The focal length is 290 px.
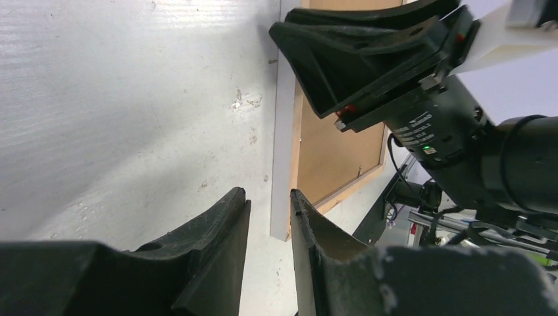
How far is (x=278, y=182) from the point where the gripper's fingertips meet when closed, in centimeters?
14.1

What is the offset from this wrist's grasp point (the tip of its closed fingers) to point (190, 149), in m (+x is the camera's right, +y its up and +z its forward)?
(-0.057, 0.026, 0.053)

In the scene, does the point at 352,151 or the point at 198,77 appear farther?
the point at 352,151

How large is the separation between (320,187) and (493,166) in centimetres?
20.4

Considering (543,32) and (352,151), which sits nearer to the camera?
(543,32)

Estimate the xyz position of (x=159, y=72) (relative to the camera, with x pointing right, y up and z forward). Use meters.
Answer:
(-0.072, 0.054, 0.172)

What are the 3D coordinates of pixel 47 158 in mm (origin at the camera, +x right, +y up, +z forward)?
(-111, 1, 136)

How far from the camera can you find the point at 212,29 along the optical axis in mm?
196

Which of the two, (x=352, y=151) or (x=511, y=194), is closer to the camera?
(x=511, y=194)

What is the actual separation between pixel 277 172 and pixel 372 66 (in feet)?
0.468

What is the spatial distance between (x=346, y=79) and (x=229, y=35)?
0.091 meters

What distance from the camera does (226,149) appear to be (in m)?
0.231

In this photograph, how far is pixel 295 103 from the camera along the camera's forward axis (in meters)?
0.265

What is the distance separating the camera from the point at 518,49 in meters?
0.136

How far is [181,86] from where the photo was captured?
0.610ft

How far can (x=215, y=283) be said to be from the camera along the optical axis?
0.078 metres

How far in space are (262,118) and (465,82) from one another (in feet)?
2.631

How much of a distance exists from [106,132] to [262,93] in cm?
13.4

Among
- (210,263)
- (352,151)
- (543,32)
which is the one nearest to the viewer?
(210,263)

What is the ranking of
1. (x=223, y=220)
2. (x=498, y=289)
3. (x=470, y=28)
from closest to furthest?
(x=498, y=289)
(x=223, y=220)
(x=470, y=28)

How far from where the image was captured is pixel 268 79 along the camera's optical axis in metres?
0.254

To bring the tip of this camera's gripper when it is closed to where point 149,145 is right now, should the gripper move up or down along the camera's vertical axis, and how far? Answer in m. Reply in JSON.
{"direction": "up", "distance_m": 0.027}

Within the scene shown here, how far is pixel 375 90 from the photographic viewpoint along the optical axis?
183 mm

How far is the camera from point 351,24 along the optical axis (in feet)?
0.695

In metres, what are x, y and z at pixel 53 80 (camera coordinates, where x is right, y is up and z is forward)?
(-0.105, 0.038, 0.131)

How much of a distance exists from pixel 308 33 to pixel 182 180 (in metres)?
0.137

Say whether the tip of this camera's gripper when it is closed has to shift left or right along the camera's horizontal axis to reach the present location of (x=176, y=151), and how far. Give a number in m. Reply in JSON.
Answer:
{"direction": "left", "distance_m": 0.064}
